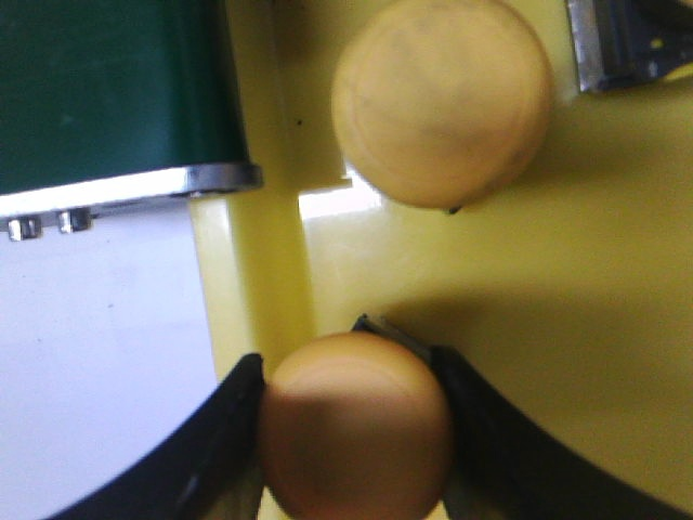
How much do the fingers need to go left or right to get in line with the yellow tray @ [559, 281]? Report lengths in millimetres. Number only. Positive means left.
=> -64
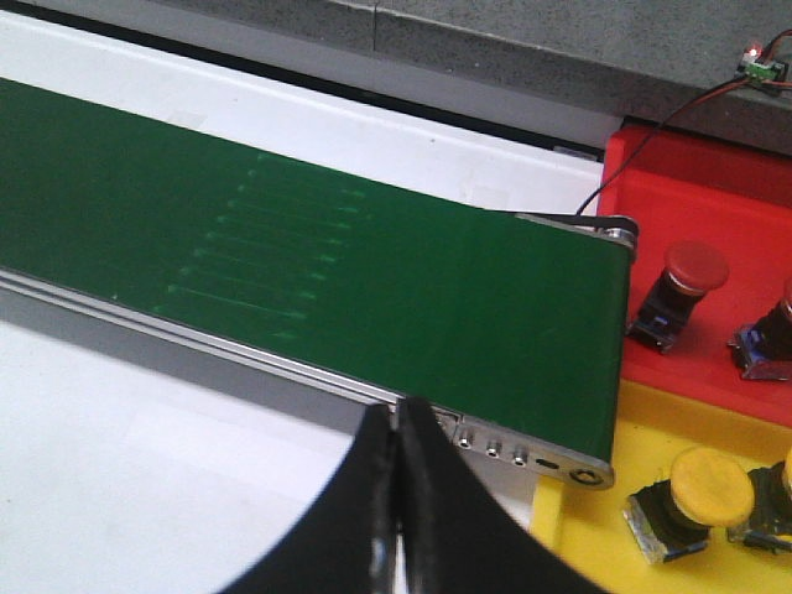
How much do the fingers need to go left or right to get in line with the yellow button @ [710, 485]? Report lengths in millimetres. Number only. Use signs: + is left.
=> -149
